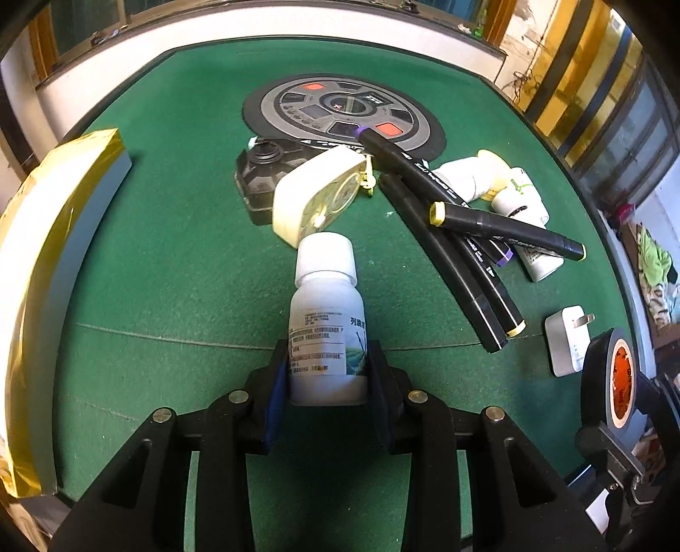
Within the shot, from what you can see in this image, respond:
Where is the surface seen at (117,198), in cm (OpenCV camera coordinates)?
(-17.5, -6.8, 15.9)

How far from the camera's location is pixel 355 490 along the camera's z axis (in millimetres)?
99

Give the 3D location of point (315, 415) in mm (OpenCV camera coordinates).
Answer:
(-6, 66, 115)

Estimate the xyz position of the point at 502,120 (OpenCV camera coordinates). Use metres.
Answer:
(0.311, -0.283, 0.324)

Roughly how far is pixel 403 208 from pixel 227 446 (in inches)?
6.56

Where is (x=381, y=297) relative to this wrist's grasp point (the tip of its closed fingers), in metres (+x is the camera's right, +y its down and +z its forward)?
(0.031, -0.025, 0.017)

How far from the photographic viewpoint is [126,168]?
16.5 cm

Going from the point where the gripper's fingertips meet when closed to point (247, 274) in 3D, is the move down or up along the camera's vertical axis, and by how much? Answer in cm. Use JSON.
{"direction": "up", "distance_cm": 3.7}

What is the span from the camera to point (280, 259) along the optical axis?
0.151 m

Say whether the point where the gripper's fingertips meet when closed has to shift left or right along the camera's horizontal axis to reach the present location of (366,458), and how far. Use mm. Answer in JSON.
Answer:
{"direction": "right", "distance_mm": 20}

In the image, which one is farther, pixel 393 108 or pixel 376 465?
pixel 393 108

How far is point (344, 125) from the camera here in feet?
0.729

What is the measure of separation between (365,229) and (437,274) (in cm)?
5.6

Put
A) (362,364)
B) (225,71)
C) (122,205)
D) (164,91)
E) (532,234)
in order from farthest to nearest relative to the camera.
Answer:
(225,71)
(164,91)
(122,205)
(532,234)
(362,364)

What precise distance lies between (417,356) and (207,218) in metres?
0.156

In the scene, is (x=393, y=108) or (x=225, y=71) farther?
(x=225, y=71)

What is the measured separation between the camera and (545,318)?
0.155 metres

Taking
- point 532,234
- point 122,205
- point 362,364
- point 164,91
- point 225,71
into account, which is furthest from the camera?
point 225,71

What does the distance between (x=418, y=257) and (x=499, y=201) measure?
0.100 m

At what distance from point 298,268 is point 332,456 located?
0.310 feet

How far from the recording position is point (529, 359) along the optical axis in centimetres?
13.9

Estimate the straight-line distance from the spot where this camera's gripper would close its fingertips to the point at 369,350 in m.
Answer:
0.030

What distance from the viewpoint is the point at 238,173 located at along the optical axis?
0.500ft

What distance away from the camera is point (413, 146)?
22.2cm

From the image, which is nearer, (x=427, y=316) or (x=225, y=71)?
(x=427, y=316)

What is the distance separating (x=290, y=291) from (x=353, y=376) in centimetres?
6.4

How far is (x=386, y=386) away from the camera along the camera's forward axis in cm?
8.3
